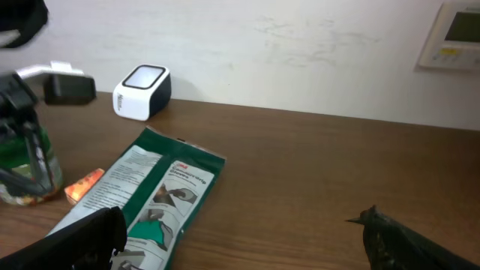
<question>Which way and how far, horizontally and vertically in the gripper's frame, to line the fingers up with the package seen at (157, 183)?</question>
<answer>The gripper should go 105 millimeters to the left and 117 millimeters down.</answer>
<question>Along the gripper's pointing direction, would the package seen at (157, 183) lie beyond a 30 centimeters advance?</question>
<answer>nope</answer>
